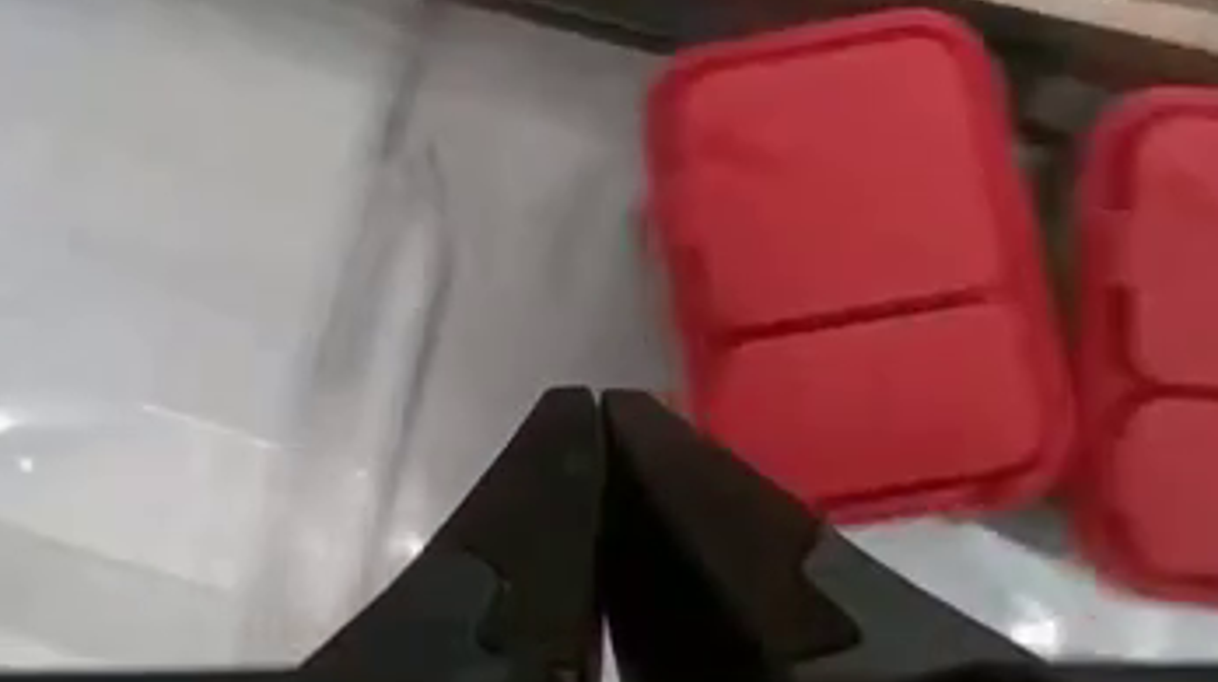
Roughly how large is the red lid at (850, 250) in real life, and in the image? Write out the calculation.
Real span ≈ 6.5 cm
Edge pixels: (808, 25), (901, 513)
Span in the image = √((901 − 808)² + (513 − 25)²) = 497 px
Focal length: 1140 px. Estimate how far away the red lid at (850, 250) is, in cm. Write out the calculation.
Distance from the camera = focal length × real span ÷ span in the image = 1140 × 6.5 ÷ 497 = 14.9 cm
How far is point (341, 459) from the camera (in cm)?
23.3
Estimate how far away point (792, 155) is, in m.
0.149
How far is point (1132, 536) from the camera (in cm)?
13.8
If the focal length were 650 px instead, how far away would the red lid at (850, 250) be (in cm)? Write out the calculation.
Distance from the camera = focal length × real span ÷ span in the image = 650 × 6.5 ÷ 497 = 8.5 cm
